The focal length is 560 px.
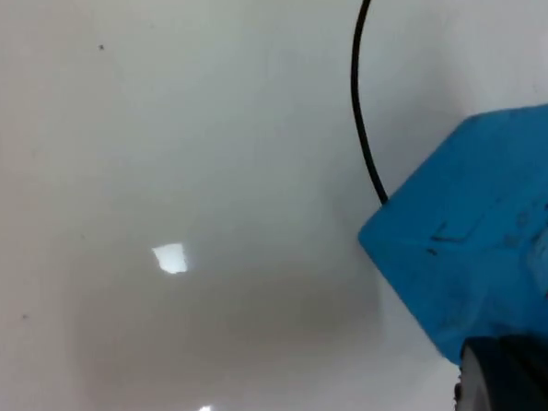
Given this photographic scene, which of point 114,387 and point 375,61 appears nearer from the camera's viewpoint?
point 114,387

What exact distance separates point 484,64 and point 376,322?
87 mm

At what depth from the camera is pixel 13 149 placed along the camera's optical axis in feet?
0.387

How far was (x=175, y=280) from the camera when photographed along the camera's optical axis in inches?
5.25

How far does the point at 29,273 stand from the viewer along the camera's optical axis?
11.9cm

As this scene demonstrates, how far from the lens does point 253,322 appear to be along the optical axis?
0.468ft

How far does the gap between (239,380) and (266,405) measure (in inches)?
0.42

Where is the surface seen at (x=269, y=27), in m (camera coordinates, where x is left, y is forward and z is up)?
(0.001, 0.144, 0.045)

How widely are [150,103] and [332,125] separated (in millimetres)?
49

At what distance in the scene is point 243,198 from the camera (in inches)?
5.57

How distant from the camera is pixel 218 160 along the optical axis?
13.8 cm

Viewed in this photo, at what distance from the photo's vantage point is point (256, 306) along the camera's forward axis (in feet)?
0.470

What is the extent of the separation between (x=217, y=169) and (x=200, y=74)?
2.3 centimetres

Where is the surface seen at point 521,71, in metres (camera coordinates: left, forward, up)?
(-0.080, 0.185, 0.043)

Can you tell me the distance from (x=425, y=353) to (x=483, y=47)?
9.5 centimetres

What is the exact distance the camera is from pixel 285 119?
0.481 feet

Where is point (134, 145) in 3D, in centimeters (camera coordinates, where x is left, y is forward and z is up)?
(3.2, 12.9, 1.4)

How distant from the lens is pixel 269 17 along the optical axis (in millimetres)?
144

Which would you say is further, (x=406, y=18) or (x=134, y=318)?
(x=406, y=18)

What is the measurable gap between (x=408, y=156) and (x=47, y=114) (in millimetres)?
96

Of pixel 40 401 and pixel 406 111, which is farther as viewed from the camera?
pixel 406 111
